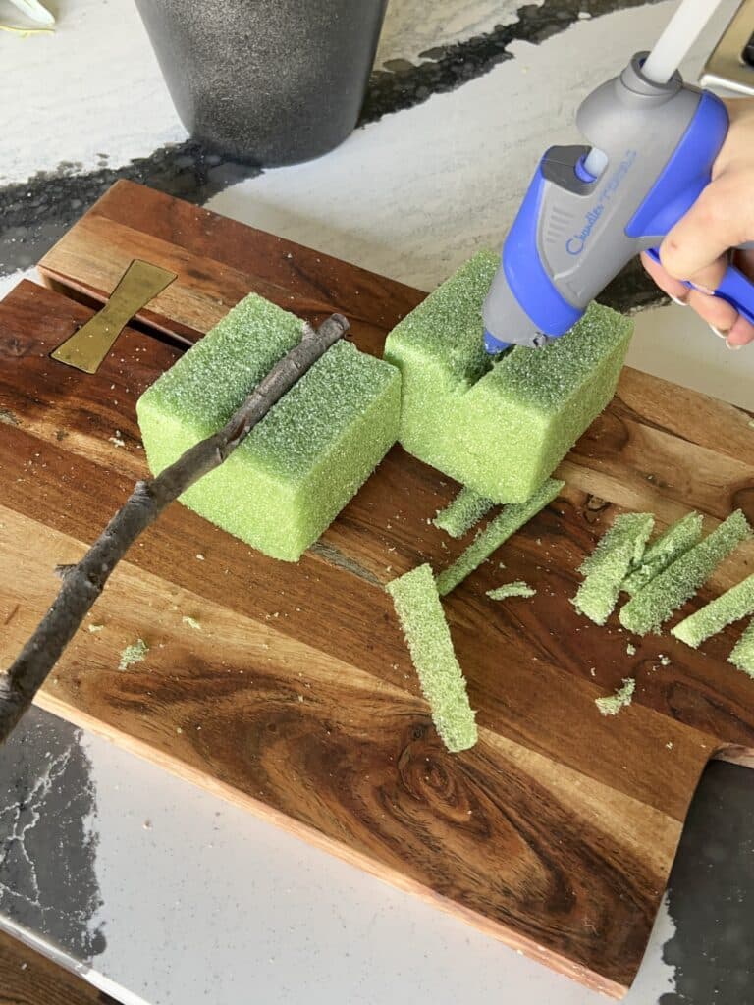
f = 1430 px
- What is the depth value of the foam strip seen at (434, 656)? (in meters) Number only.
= 0.527
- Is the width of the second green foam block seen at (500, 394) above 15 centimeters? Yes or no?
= no
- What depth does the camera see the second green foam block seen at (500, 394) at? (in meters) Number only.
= 0.536
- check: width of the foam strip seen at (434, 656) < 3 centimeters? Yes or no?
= yes
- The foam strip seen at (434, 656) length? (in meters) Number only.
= 0.067
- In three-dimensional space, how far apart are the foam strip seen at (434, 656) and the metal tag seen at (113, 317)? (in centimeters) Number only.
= 20.6
